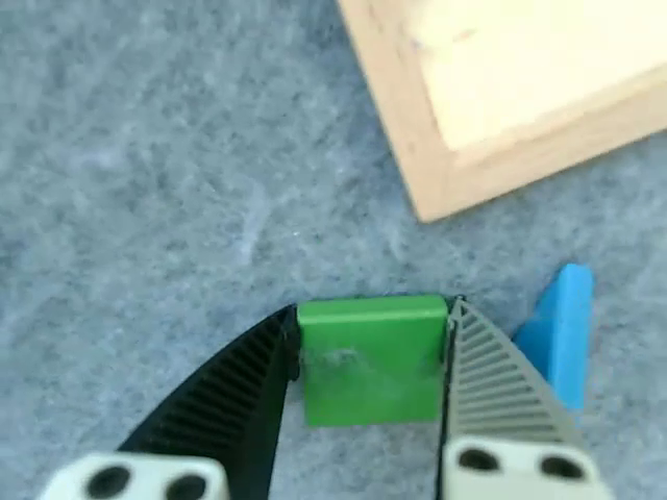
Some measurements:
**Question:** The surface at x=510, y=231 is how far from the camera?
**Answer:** 0.111 m.

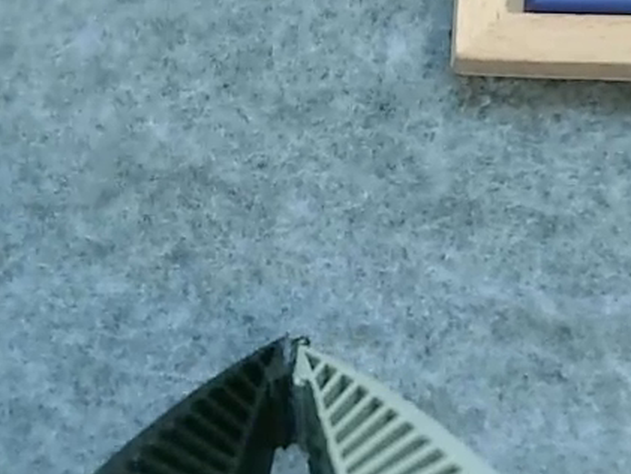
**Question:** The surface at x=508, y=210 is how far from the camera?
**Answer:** 0.134 m.

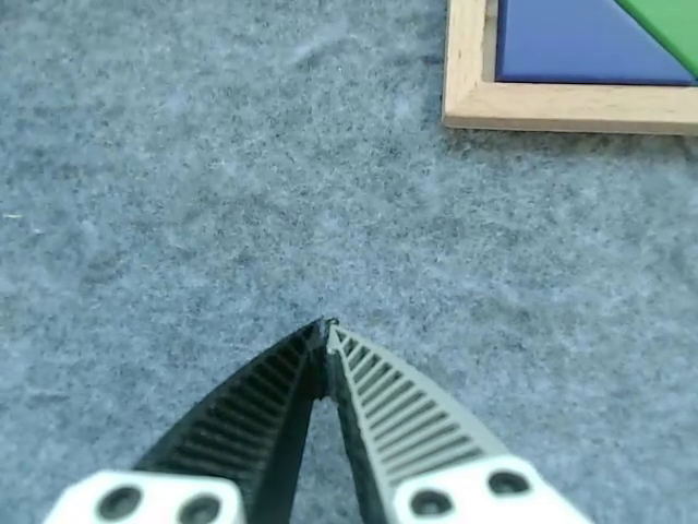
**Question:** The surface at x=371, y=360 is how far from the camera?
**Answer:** 0.110 m.

